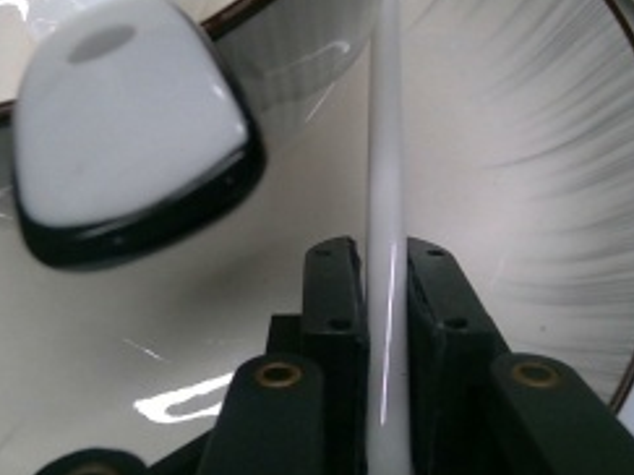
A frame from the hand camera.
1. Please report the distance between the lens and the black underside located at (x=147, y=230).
3.6 cm, roughly.
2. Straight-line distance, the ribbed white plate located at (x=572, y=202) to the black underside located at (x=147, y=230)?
They're about 9.9 cm apart.
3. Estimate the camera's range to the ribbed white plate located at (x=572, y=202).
11.3 cm or so.
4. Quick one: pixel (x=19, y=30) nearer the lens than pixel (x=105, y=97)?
No.
